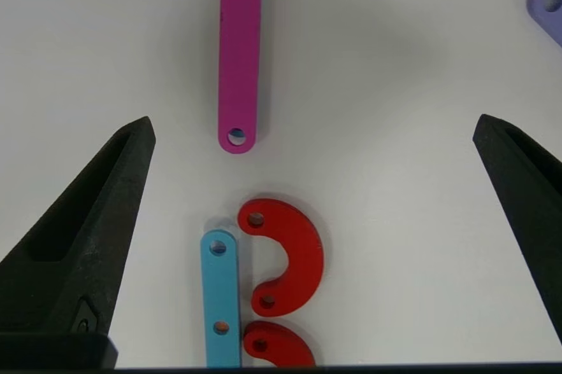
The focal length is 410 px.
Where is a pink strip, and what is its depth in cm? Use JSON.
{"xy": [240, 34], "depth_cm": 20.4}
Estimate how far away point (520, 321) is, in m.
0.239
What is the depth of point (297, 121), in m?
0.224
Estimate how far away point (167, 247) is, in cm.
24.4
